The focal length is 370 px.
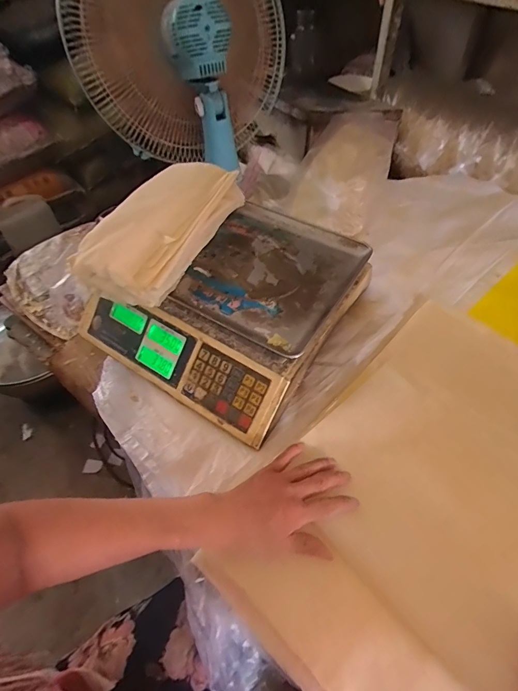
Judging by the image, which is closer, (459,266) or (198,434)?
(198,434)

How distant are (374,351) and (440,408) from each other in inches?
4.71

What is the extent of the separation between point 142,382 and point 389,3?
98.0 centimetres

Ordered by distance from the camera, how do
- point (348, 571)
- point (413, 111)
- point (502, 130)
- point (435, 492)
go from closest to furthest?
point (348, 571) < point (435, 492) < point (502, 130) < point (413, 111)

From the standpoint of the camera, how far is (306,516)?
374 mm

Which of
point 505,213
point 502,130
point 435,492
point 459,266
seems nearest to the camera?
point 435,492

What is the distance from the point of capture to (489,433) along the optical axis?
1.543 ft

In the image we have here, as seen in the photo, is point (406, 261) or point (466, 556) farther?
point (406, 261)

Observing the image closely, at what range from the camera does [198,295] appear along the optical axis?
500 mm

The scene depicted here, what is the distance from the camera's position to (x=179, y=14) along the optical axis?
0.580 metres

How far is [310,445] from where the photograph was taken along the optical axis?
0.464 metres

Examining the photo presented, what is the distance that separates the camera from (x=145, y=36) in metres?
0.642

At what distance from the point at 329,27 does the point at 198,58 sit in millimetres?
949

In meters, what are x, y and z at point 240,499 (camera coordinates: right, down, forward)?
(-0.019, 0.157, 0.381)

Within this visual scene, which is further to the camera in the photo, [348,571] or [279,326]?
[279,326]

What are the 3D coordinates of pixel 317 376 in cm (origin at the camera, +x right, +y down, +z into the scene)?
(8.4, 4.4, 53.7)

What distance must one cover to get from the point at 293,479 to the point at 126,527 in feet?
0.569

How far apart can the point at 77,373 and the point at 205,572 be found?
41.3 cm

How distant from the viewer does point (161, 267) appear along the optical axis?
1.432 ft

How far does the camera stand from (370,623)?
0.361 metres

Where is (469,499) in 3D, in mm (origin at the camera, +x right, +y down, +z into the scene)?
(241, 177, 427)

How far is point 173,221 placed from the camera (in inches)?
18.74

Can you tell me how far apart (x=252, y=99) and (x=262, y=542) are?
86.2 cm
